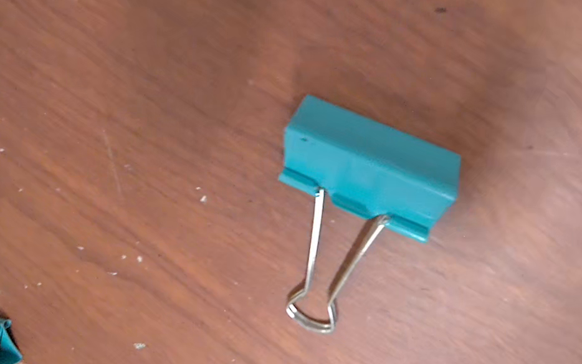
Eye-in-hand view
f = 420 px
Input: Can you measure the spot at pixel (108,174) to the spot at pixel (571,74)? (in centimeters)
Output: Roughly 16.2cm
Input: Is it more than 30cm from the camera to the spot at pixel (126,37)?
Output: No
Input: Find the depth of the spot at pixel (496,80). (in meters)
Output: Roughly 0.116m
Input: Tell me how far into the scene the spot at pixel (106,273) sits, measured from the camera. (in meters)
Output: Roughly 0.190m
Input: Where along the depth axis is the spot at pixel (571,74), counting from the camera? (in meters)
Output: Roughly 0.110m
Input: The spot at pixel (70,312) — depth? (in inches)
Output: Roughly 8.1in
